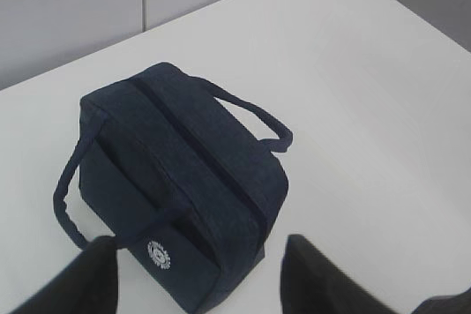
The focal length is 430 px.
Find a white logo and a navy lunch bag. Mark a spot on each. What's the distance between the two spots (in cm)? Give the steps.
White logo: at (160, 256), depth ≈ 44.7 cm
Navy lunch bag: at (187, 190), depth ≈ 37.3 cm
Offset in the image plane ≈ 8.0 cm
Depth offset = 44.7 - 37.3 = 7.4 cm
Distance = √(offset in the image plane² + depth offset²) = √(8.0² + 7.4²) = 10.9 cm
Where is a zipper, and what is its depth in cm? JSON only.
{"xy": [140, 85], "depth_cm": 43.4}
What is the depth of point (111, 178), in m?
0.437
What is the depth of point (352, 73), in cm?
72.0
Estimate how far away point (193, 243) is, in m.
0.389
